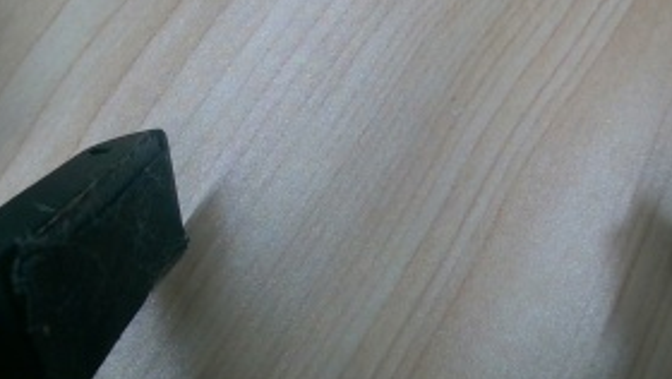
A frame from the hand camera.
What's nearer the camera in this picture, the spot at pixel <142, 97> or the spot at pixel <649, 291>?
The spot at pixel <649, 291>
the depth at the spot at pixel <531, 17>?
0.109 m
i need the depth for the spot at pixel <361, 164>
0.102 m
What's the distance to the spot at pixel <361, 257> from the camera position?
0.097 m
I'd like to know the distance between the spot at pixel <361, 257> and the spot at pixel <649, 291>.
0.052 m
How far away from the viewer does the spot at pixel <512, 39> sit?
0.108 m
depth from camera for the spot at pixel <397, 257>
0.096 m
